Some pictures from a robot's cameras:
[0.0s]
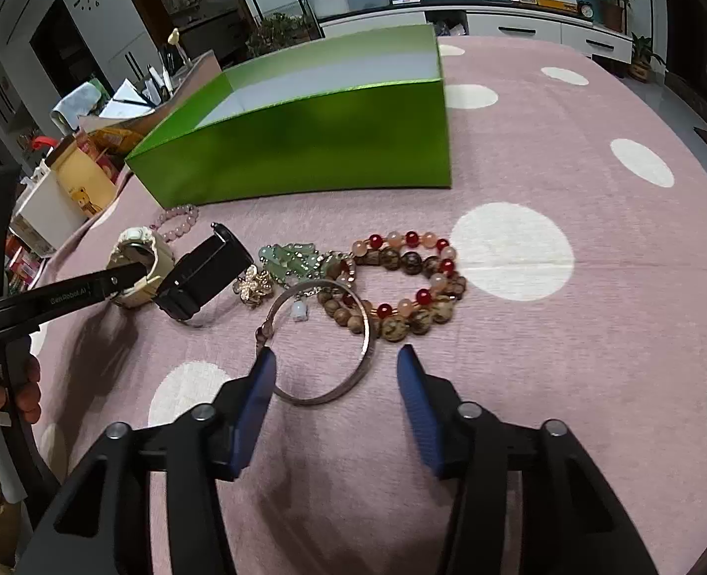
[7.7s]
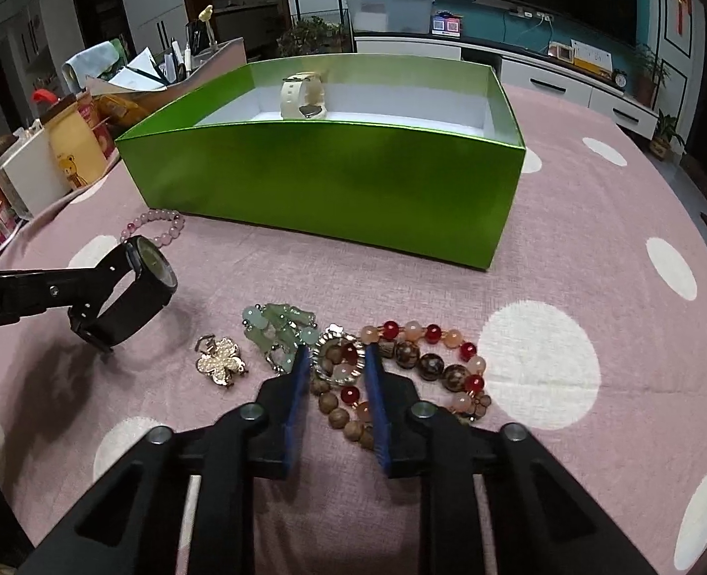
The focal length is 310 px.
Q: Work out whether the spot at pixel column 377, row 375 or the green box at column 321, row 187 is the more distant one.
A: green box at column 321, row 187
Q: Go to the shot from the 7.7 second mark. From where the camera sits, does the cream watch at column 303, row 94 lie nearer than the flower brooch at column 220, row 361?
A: No
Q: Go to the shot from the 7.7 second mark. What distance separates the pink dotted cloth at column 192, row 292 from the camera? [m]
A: 0.162
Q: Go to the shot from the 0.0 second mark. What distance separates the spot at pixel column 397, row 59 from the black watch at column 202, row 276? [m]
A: 0.305
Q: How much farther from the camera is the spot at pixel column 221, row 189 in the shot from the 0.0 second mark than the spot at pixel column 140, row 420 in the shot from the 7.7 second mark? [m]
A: 0.111
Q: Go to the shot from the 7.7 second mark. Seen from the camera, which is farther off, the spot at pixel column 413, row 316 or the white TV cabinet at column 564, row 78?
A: white TV cabinet at column 564, row 78
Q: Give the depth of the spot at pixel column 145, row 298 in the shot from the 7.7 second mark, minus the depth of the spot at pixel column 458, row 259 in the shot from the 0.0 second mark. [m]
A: -0.050
